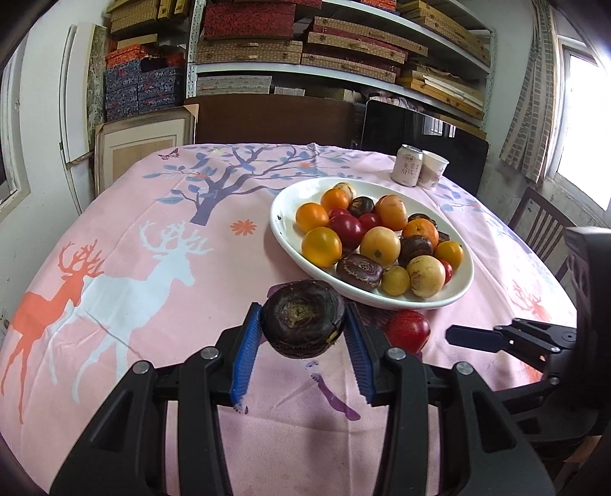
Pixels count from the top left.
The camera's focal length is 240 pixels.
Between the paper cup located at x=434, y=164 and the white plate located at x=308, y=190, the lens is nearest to the white plate.
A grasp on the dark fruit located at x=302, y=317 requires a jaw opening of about 41 mm.
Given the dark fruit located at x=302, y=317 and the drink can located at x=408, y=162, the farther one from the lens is the drink can.
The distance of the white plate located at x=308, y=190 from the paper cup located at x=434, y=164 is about 348 mm.
